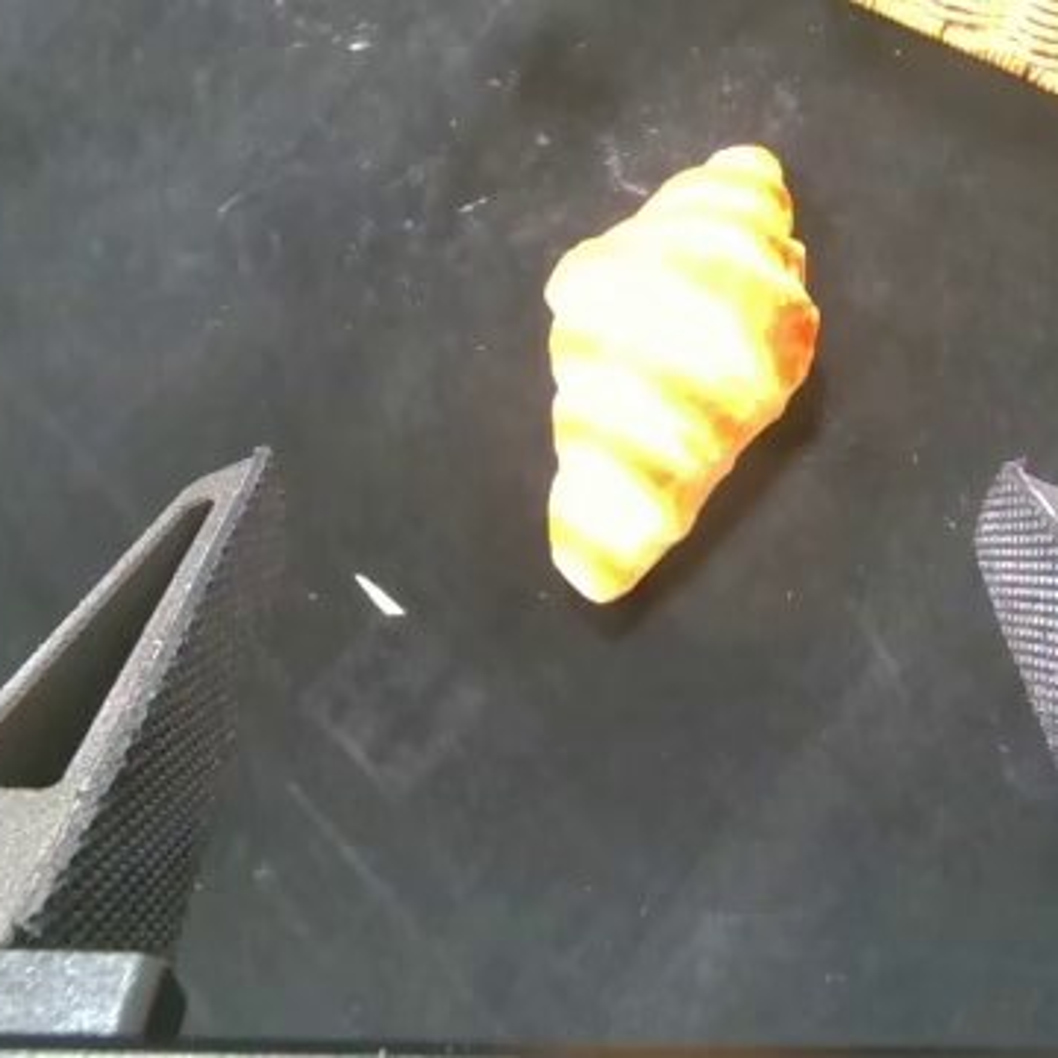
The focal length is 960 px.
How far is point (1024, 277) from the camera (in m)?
0.296
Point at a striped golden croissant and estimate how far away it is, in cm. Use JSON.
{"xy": [677, 360], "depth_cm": 27.3}
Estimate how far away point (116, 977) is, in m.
0.071
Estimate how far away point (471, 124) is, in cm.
36.8
